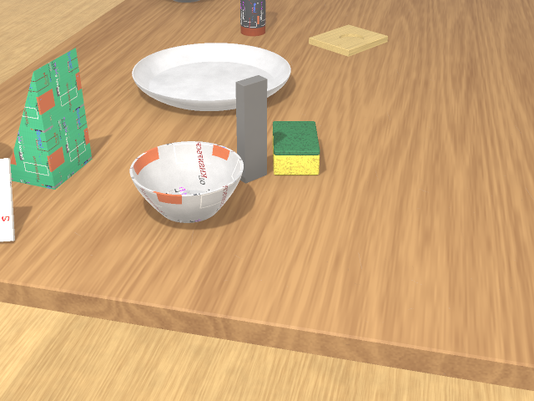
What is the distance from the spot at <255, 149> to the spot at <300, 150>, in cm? 5.5
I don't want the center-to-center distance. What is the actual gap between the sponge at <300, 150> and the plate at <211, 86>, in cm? 9.5
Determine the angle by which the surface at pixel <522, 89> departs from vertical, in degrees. 90
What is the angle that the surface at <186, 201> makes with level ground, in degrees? 70
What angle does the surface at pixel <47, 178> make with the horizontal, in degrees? 90
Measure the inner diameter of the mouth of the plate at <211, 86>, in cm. 24.1
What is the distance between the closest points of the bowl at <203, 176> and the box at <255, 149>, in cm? 1.9
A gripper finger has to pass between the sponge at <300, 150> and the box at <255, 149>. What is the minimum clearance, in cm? 0.8
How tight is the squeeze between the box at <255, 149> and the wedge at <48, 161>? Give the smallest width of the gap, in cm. 19.4
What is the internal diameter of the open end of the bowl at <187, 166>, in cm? 11.9
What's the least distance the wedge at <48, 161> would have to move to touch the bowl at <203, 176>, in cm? 10.4
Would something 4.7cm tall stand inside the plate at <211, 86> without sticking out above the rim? no
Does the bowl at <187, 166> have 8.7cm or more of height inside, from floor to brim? no
